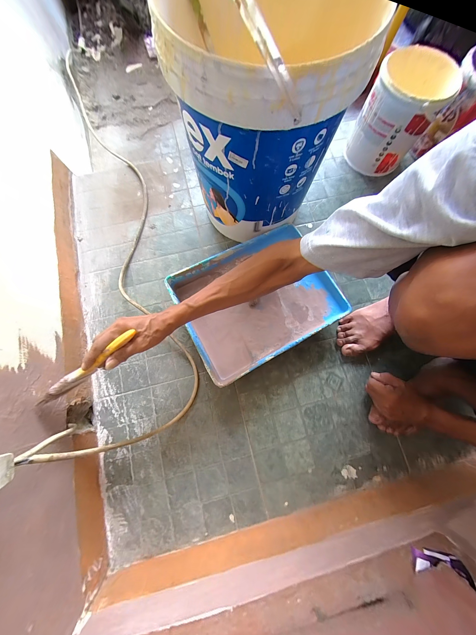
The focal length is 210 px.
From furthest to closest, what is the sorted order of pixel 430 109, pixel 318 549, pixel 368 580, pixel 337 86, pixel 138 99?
pixel 138 99 > pixel 430 109 > pixel 318 549 > pixel 368 580 > pixel 337 86

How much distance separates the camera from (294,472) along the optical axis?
0.470 m

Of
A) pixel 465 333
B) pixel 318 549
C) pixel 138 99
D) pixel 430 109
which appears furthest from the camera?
pixel 138 99

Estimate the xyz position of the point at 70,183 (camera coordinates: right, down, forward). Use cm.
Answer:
(-50.3, -40.0, 62.8)

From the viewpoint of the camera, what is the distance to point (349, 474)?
0.472 metres

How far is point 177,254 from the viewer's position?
23.16 inches

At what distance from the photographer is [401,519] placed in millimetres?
381

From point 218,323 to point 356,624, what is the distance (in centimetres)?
48.2

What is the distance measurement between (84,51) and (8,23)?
20.67 inches

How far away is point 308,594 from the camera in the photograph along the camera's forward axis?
0.301 meters

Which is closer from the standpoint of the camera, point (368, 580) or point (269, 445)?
point (368, 580)

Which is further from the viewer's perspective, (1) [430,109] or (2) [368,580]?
(1) [430,109]

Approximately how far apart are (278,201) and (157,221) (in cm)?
36.7

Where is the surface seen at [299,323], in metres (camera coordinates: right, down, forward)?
(0.150, 0.013, 0.511)

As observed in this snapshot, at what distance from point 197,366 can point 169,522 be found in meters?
0.326

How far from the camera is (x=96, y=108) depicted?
84.4cm

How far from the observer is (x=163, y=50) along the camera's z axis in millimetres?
267

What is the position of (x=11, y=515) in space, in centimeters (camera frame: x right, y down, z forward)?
(-31.3, 27.2, 29.1)

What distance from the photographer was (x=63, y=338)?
463 mm

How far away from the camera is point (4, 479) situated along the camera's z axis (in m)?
0.221

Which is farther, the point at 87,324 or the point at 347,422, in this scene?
the point at 87,324

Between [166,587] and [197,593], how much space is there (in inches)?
2.58

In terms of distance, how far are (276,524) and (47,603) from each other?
379 mm
